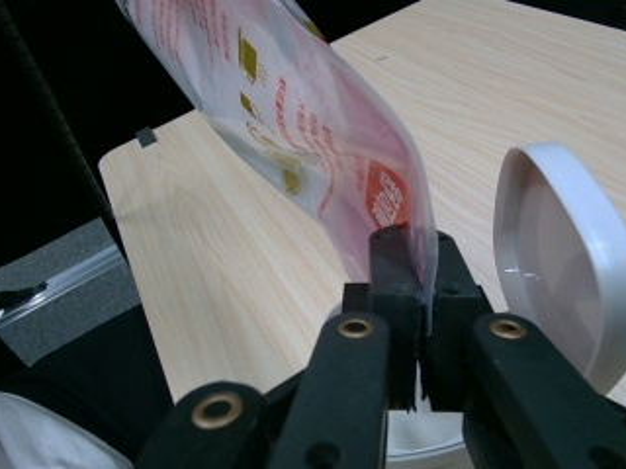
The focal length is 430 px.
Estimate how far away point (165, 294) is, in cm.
36.1
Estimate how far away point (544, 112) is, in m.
0.43
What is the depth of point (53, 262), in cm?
134.1
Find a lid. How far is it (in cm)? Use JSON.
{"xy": [603, 319], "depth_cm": 10.0}
